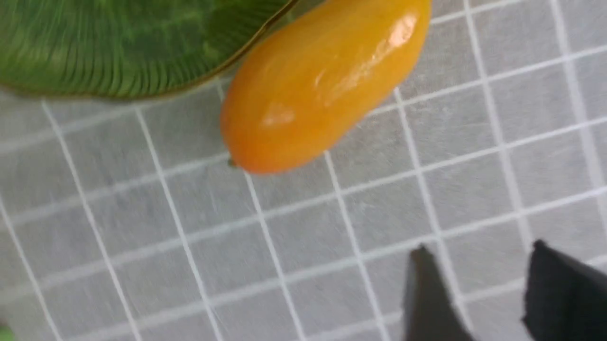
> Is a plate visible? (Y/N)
Y.
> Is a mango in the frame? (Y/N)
Y.
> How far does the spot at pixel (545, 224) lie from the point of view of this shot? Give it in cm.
~24.5 cm.
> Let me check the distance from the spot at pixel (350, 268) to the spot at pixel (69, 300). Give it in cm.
~17.4 cm.
